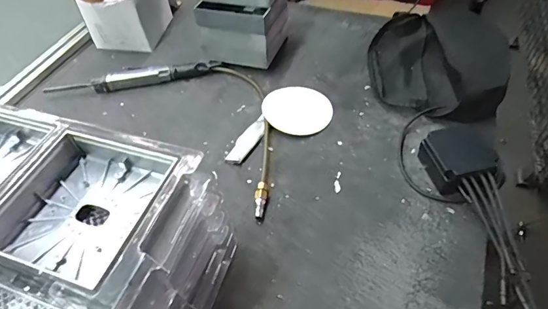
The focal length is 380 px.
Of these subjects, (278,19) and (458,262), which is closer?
(458,262)

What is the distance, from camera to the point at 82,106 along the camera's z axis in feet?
2.363

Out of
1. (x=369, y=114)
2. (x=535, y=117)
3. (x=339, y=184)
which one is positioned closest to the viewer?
(x=339, y=184)

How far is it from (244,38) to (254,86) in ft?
0.288

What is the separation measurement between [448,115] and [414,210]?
0.654ft

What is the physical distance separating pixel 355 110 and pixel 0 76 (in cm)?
74.2

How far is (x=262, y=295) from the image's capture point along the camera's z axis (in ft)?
1.544

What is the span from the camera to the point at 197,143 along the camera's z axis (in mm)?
654

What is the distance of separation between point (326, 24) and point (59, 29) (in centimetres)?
64.1

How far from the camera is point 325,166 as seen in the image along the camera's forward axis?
59.0 cm

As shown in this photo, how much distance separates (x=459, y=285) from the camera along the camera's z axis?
0.464 m

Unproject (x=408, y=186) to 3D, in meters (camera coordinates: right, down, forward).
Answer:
(0.194, 0.047, 0.554)

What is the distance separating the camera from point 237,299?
0.470m

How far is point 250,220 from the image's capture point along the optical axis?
53.5 cm

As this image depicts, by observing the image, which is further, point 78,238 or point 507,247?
point 507,247

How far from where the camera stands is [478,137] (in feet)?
1.926

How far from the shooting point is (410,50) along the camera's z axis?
2.425 ft

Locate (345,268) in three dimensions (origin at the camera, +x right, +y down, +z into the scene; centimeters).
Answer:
(9.0, 14.3, 48.3)

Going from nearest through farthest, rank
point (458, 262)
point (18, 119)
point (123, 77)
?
1. point (18, 119)
2. point (458, 262)
3. point (123, 77)

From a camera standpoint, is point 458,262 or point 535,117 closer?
point 458,262

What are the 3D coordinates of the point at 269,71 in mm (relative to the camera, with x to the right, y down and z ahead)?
(-8, -160, 744)

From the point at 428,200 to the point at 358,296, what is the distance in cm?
17.4

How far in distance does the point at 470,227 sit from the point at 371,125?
22.2 centimetres
